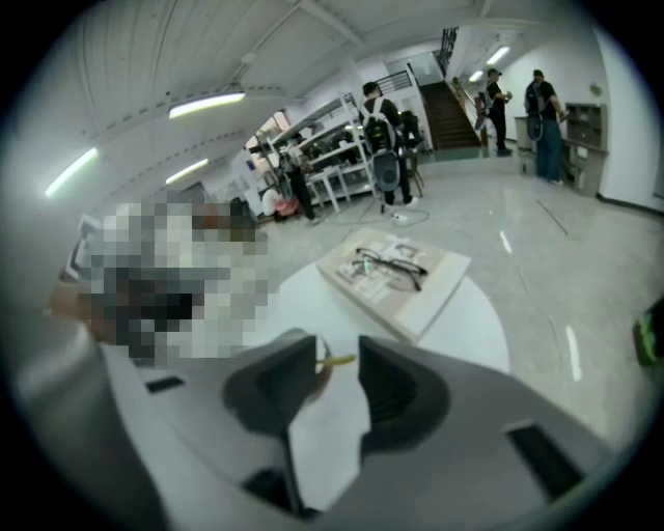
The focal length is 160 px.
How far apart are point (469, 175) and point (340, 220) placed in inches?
97.25

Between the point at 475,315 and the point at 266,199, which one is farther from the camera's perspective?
the point at 266,199

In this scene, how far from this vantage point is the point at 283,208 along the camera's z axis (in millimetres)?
3358

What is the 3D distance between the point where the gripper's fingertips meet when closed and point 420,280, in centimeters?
17.4

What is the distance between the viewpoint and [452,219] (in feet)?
4.587

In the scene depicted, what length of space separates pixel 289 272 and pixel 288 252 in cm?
55.5

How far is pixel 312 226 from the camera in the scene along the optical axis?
272.7 cm

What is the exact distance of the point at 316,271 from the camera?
1.343 feet

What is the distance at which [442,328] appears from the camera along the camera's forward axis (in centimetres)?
17.9

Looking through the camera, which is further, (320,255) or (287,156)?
(287,156)

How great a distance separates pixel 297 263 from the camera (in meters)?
1.909

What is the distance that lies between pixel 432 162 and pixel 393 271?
10.858 feet

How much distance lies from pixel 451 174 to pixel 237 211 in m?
4.165

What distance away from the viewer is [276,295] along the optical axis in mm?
405

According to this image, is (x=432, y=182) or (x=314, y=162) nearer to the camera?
(x=432, y=182)

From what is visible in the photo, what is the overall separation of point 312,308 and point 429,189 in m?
2.692

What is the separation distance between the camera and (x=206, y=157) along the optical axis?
3.084 meters

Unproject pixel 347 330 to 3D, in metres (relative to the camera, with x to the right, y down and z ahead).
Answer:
(0.016, 0.118, 0.250)

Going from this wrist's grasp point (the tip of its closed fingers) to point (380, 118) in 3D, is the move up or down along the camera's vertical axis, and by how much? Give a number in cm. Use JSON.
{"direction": "up", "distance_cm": 150.9}

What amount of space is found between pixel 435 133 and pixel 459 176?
2236mm

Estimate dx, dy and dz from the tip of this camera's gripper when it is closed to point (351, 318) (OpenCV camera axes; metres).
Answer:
(0.031, 0.050, 0.158)

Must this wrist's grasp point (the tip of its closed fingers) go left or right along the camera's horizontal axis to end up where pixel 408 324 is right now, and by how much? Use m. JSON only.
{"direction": "right", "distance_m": 0.098}

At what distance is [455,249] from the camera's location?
1103 millimetres

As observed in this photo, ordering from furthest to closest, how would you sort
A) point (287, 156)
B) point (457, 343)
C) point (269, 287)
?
point (287, 156) > point (269, 287) > point (457, 343)

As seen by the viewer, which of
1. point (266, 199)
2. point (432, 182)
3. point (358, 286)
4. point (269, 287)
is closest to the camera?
point (358, 286)

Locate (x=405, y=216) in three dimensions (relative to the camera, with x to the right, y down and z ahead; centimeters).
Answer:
(80.7, -53.4, 174.5)

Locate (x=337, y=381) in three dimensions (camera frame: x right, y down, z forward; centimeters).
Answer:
(0.0, 17.3, 19.0)
